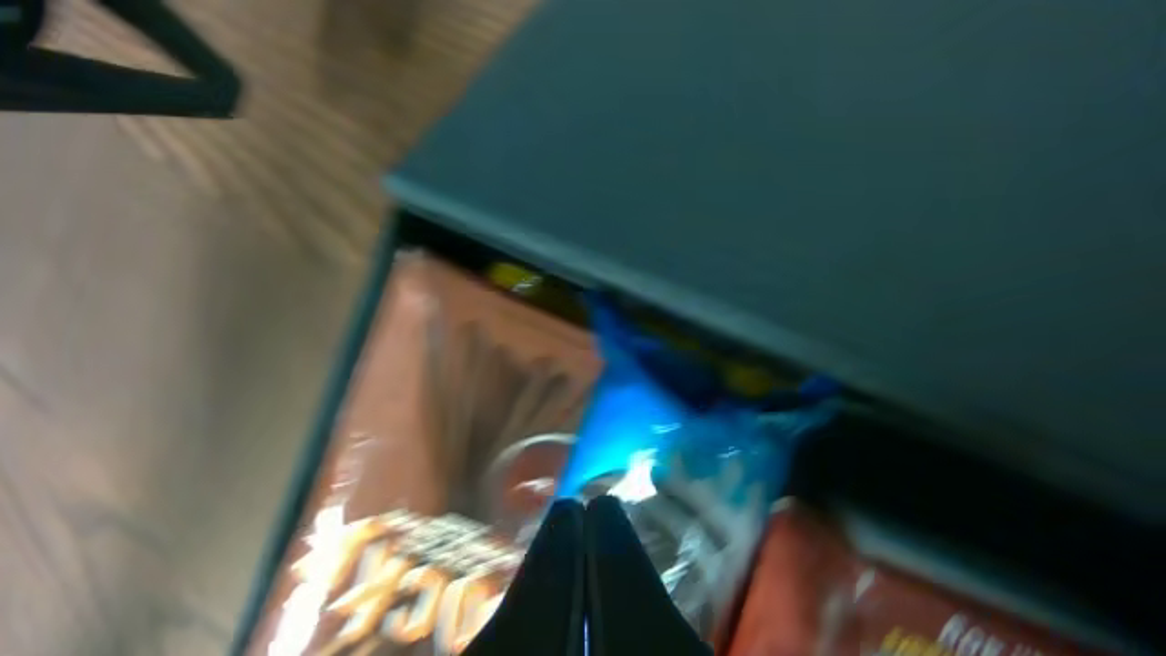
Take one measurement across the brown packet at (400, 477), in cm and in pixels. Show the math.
Physical span ≈ 5.8 cm
Opposite edges: (328, 450), (524, 526)
Span in pixels = sqrt((524 - 328)^2 + (526 - 450)^2) = 210 px
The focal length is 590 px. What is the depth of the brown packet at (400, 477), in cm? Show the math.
Distance from the camera = focal length * physical span / span in pixels = 590 * 5.8 / 210 = 16.3 cm
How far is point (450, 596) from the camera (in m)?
0.149
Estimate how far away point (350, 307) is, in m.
0.268
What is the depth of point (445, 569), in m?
0.150
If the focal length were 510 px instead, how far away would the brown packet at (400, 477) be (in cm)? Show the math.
Distance from the camera = focal length * physical span / span in pixels = 510 * 5.8 / 210 = 14.1 cm
